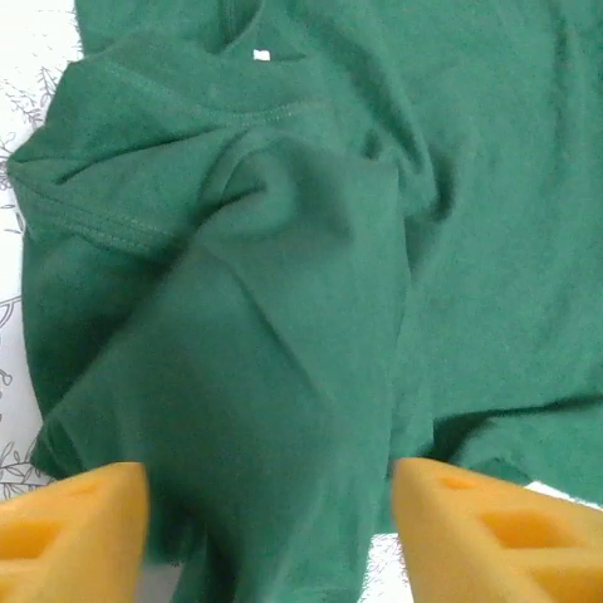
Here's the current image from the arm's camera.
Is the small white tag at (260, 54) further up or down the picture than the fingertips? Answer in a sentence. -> The small white tag at (260, 54) is further up in the picture.
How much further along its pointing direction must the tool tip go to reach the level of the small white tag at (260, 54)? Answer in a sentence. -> Counting only the direction the gripper points, the small white tag at (260, 54) is ahead of the jaw tips by 21.7 centimetres.
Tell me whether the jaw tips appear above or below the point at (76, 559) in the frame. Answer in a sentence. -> In the frame, the jaw tips are above the point at (76, 559).
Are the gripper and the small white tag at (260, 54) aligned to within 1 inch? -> No.
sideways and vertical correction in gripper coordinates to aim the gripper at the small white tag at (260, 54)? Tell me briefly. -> Go 0.3 centimetres left and 7.7 centimetres up.
